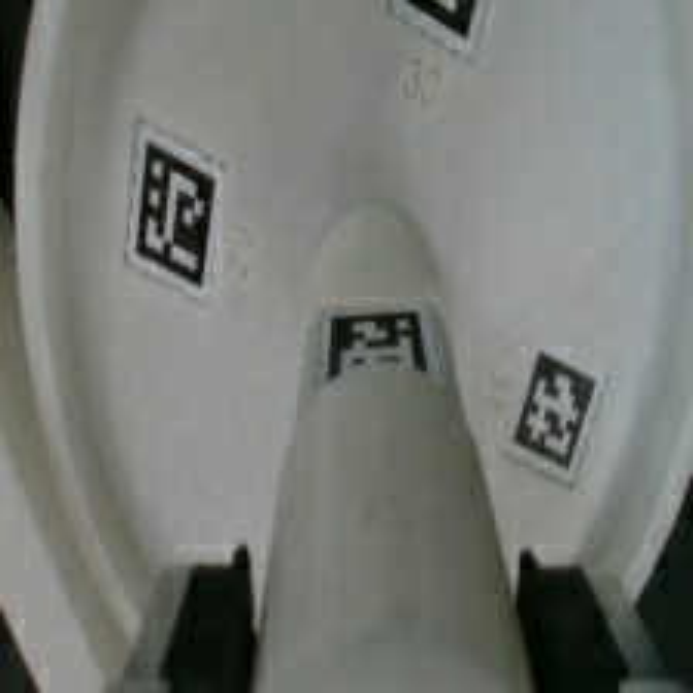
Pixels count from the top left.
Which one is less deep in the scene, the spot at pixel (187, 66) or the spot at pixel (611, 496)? spot at pixel (187, 66)
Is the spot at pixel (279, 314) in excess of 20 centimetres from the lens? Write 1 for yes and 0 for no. 0
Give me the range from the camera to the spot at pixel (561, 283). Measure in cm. 15.5
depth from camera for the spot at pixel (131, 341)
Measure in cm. 15.9
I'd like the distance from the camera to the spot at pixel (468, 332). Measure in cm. 15.9
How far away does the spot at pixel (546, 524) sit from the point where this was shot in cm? 17.5
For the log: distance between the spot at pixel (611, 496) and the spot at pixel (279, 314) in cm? 12.0
